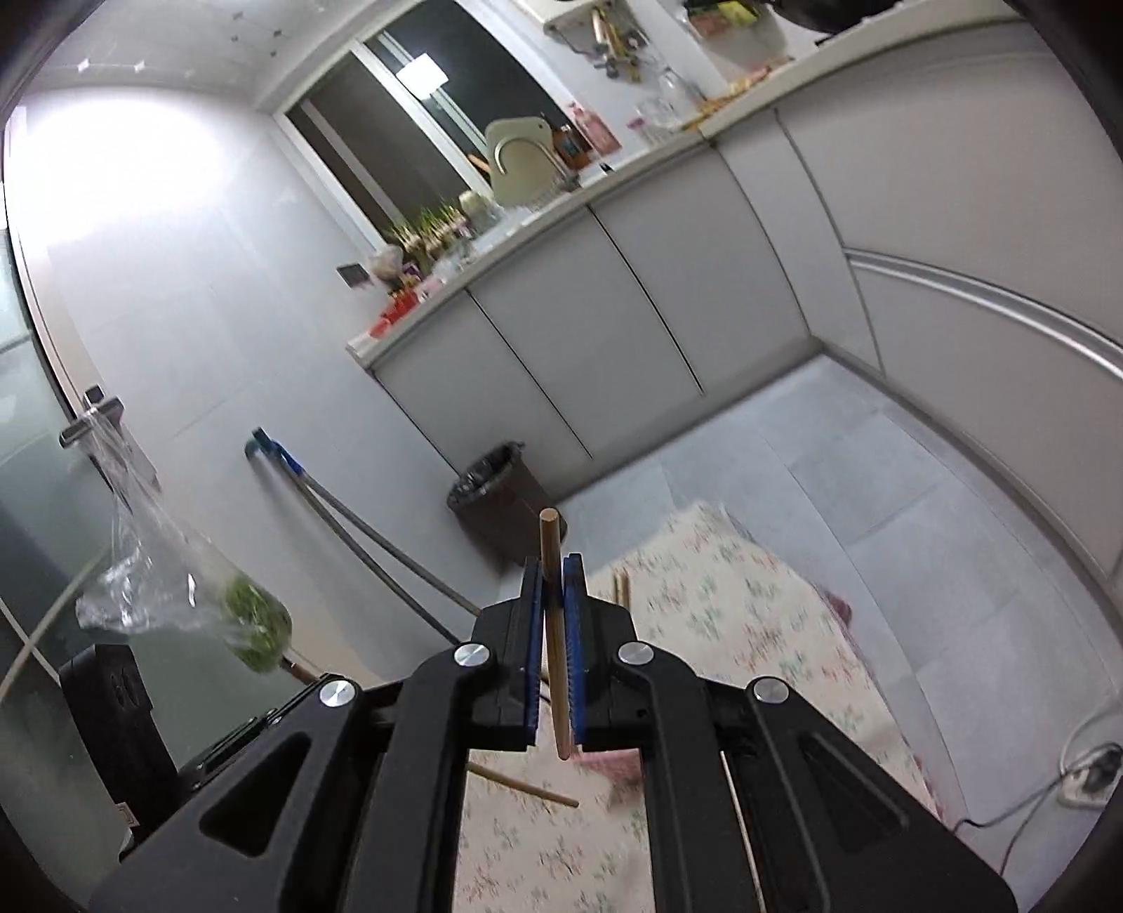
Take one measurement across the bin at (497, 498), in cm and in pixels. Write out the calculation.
Actual size ~ 23.1 cm
Edges: (476, 532), (539, 483)
Size in the image = sqrt((539 - 476)**2 + (532 - 483)**2) = 80 px
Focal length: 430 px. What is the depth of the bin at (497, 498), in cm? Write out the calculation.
Distance from the camera = focal length * actual size / size in the image = 430 * 23.1 / 80 = 124.2 cm
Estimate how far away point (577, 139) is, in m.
1.318
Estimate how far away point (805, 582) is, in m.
0.428
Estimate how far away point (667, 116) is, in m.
1.105
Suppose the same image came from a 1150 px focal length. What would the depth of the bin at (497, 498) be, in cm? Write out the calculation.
Distance from the camera = focal length * actual size / size in the image = 1150 * 23.1 / 80 = 332.1 cm
